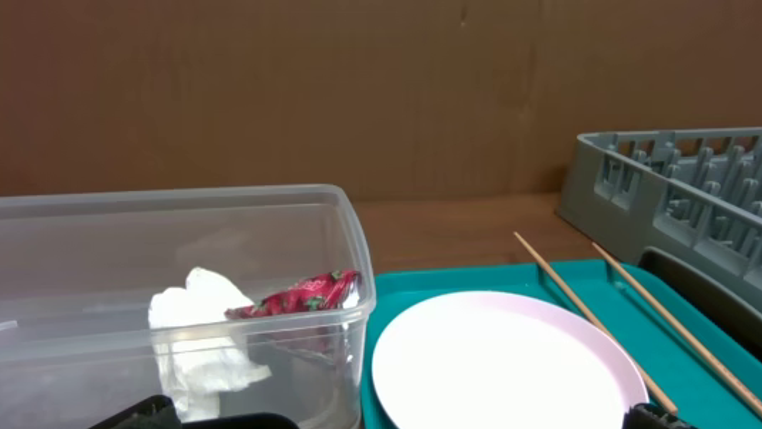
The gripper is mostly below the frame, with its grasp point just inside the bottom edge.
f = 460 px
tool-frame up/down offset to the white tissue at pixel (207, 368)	3 inches down
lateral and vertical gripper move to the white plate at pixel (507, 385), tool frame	3 inches right; 6 inches down
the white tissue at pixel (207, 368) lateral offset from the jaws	4 inches left
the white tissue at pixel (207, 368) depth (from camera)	9 inches
